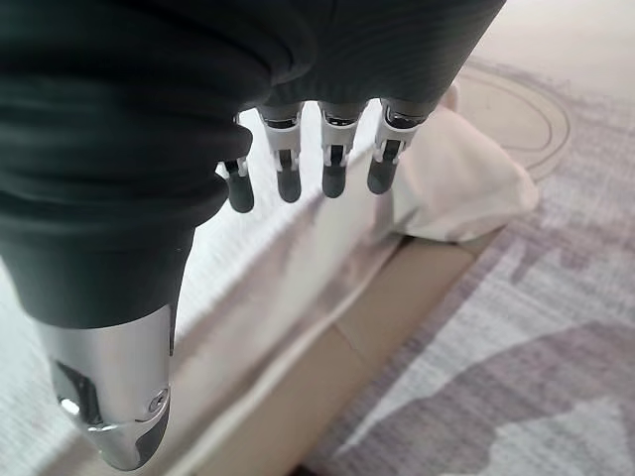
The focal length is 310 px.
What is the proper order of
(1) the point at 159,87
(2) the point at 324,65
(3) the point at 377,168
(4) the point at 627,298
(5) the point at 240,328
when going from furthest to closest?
(4) the point at 627,298
(5) the point at 240,328
(3) the point at 377,168
(2) the point at 324,65
(1) the point at 159,87

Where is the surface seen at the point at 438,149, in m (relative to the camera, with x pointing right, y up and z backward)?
(0.168, 0.126, -0.385)

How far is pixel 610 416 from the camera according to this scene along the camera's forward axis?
0.535 m

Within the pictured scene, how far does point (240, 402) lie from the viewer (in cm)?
35.4

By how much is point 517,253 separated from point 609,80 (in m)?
0.695

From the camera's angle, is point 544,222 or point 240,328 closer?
point 240,328

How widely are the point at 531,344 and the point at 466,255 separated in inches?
11.82

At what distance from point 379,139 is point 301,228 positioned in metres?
0.164

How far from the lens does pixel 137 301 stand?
0.062 metres

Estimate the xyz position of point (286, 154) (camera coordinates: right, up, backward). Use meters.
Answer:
(-0.007, 0.044, -0.141)

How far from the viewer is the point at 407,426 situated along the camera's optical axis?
548mm

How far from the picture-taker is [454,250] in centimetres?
46.4

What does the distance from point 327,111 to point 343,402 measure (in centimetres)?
35.7

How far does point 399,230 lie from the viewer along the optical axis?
1.404 ft

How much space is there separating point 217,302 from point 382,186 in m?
0.169

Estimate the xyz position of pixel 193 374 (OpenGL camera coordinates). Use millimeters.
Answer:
(-97, -111, -283)

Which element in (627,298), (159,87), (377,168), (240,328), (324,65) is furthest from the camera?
(627,298)

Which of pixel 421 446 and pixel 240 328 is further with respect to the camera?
pixel 421 446

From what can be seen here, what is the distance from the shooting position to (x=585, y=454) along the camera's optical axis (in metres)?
0.514

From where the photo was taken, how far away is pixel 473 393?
570 millimetres

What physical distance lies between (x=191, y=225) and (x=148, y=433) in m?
0.052

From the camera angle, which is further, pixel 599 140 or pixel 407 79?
pixel 599 140

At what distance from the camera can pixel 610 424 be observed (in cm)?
52.9
